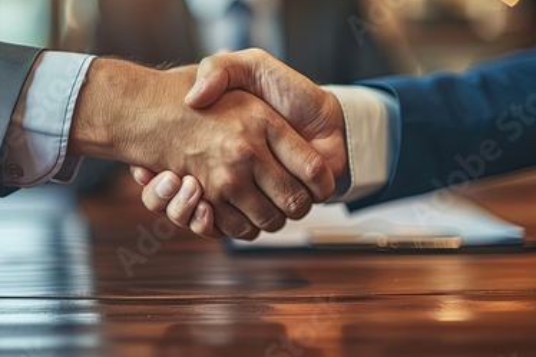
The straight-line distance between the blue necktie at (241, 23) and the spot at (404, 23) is 2.6 feet.
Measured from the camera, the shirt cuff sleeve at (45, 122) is 3.7 feet away.
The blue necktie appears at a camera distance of 7.9 feet.
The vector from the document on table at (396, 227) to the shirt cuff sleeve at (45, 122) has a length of 0.9 feet.
